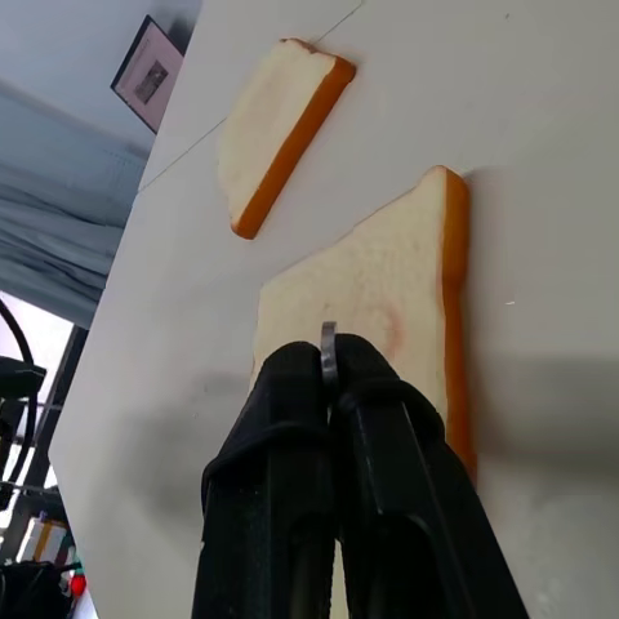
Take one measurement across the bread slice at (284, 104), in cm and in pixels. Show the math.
Actual size: about 10.5 cm
Edge pixels: (227, 199), (317, 52)
Size in the image = sqrt((317 - 227)^2 + (199 - 52)^2) = 172 px
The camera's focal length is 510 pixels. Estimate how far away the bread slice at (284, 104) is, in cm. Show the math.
Depth = focal length * actual size / size in the image = 510 * 10.5 / 172 = 31.1 cm
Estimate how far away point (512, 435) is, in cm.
12.7
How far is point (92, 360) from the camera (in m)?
0.641
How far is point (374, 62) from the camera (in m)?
0.256
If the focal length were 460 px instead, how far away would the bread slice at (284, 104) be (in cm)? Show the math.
Depth = focal length * actual size / size in the image = 460 * 10.5 / 172 = 28.1 cm
